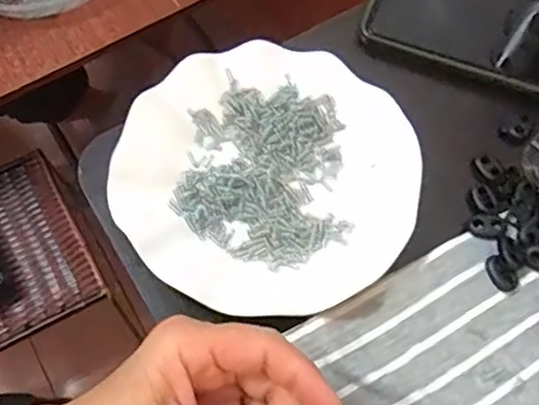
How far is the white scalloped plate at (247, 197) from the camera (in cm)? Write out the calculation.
Edge pixels: (107, 180), (423, 180)
True size: about 19.9 cm
Size in pixels = 423 - 107 = 316 px
Focal length: about 620 px
Depth = focal length * true size / size in pixels = 620 * 19.9 / 316 = 39.0 cm
